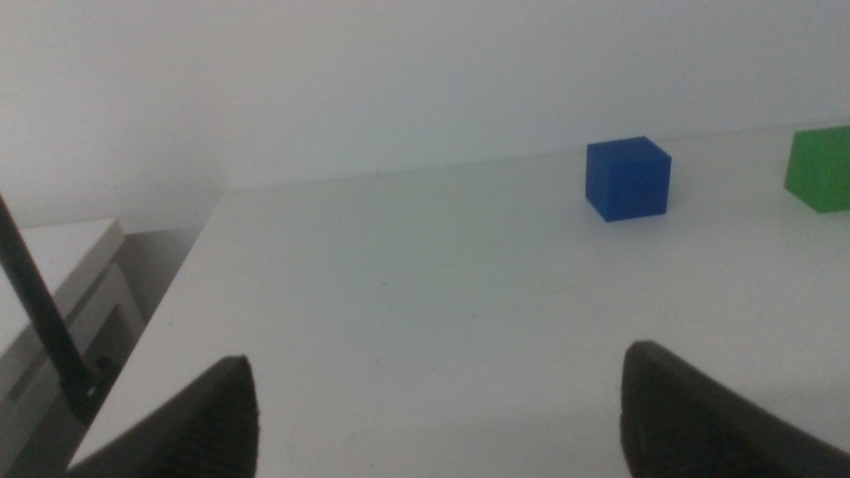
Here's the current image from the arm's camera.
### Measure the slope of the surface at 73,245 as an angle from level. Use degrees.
2

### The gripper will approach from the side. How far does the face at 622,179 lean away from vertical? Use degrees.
2

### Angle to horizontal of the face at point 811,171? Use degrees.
89

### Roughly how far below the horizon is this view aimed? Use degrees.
29

